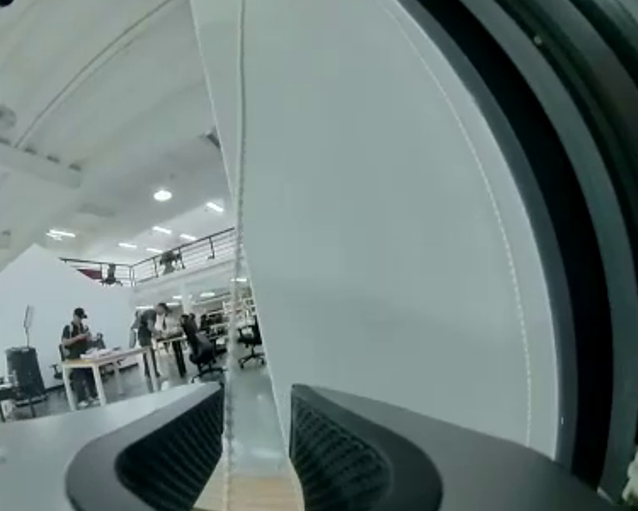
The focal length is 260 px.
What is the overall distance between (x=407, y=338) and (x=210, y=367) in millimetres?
3637

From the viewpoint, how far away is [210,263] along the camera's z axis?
396.2 centimetres

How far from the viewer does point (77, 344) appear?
7.361ft

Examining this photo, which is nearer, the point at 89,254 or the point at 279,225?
the point at 279,225

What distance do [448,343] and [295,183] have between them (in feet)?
0.582

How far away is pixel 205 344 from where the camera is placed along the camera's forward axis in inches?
119.27

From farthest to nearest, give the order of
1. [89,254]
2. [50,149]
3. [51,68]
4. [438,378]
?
[89,254], [50,149], [51,68], [438,378]

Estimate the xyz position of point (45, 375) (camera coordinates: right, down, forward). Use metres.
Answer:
(-3.794, 1.742, 2.123)

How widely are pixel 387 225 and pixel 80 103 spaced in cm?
193.6

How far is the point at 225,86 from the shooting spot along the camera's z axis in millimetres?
237

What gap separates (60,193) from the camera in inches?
58.05

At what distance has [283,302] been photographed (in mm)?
207

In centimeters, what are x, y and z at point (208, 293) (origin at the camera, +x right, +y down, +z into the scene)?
(-184.7, 65.0, 401.4)

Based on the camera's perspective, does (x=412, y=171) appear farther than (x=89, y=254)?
No

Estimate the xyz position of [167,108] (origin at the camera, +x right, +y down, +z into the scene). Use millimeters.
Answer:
(-989, -1043, 1432)

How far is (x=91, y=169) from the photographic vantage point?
1527 millimetres

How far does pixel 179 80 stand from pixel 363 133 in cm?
169.5

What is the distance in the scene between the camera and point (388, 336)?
0.193 meters

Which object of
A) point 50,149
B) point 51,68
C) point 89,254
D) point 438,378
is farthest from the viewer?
point 89,254

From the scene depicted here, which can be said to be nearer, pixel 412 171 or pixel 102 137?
pixel 412 171

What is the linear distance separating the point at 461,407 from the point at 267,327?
0.571ft

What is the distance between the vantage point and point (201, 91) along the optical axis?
1422 mm

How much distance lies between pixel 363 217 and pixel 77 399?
3.970 meters
